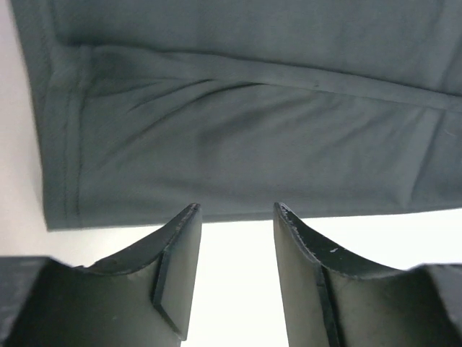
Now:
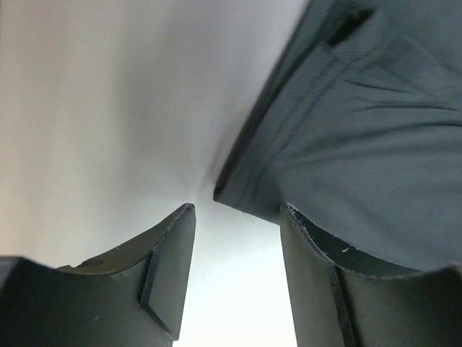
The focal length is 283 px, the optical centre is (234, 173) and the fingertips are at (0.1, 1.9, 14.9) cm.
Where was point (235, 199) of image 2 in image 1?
[62, 222]
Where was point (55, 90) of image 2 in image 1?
out of view
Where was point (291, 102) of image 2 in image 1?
[59, 131]
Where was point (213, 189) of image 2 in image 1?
[43, 221]
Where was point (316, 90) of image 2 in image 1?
[75, 114]
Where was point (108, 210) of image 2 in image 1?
out of view
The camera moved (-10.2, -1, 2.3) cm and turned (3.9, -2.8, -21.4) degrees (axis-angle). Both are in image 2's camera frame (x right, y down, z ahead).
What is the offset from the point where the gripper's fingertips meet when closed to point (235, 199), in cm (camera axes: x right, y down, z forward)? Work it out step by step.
Same point in image 1: (62, 222)
Lens distortion: small
With the camera's turn undone = (62, 222) rotated by (-3.9, 2.8, 21.4) degrees = (70, 177)
Disparity in x = 70 - 235 = -165 px
Pixels from centre = 70 - 234 = -164 px
Depth = (focal length × move right - pixels from centre × move ahead) / disparity = (283 × (-10.2) - (-164) × 2.3) / (-165) = (-2886.6 - (-377.2)) / (-165) = -2509.4 / (-165) = 15.2 cm
Right of the camera = (x - centre x) × depth / focal length = (235 - 234) × 15.2 / 283 = 0.1 cm
Down from the camera = (y - centre y) × depth / focal length = (199 - 173) × 15.2 / 283 = 1.4 cm
From the fingertips = (right, down, depth) - fingertips = (0.1, 1.4, 15.2) - (0.1, 1.9, 14.9) = (0.0, -0.5, 0.3) cm
Between the fingers? maybe
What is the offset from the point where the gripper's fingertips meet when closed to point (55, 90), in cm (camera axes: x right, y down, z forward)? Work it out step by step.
Same point in image 1: out of view, so can't triangulate
Depth ≈ 13.0 cm
Right of the camera ≈ -8.4 cm
Down from the camera ≈ -3.9 cm
From the fingertips = (right, down, depth) - fingertips = (-8.4, -3.9, 13.0) - (0.1, 1.9, 14.9) = (-8.5, -5.8, -1.9) cm
Between the fingers? no
